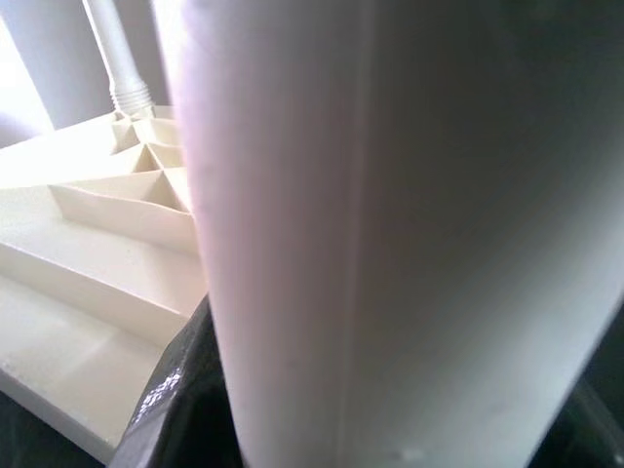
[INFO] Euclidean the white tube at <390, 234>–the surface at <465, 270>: 0.4 inches
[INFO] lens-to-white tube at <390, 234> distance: 1.9 inches
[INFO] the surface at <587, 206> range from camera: 1.9 inches
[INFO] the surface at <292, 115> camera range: 1.8 inches
